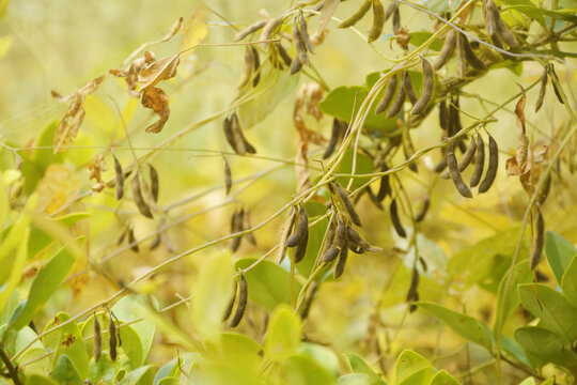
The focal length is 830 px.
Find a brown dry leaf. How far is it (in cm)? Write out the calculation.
Position in the image: (73, 113)
Opposite edges: (55, 153), (100, 75)
Size in the image = sqrt((100 - 55)^2 + (153 - 75)^2) = 90 px
Real size ≈ 4.9 cm
Depth = focal length * real size / size in the image = 830 * 4.9 / 90 = 45.2 cm
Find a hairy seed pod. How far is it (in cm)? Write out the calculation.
Position in the image: (537, 240)
Opposite edges: (534, 268), (540, 210)
Size in the image = sqrt((540 - 534)^2 + (268 - 210)^2) = 58 px
Real size ≈ 2.7 cm
Depth = focal length * real size / size in the image = 830 * 2.7 / 58 = 38.6 cm
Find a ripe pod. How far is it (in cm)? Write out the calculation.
Position in the image: (490, 167)
Opposite edges: (485, 191), (494, 139)
Size in the image = sqrt((494 - 485)^2 + (191 - 139)^2) = 53 px
Real size ≈ 2.4 cm
Depth = focal length * real size / size in the image = 830 * 2.4 / 53 = 37.6 cm
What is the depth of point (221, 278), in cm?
27.2
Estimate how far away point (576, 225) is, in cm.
51.6
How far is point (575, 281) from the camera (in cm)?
38.0
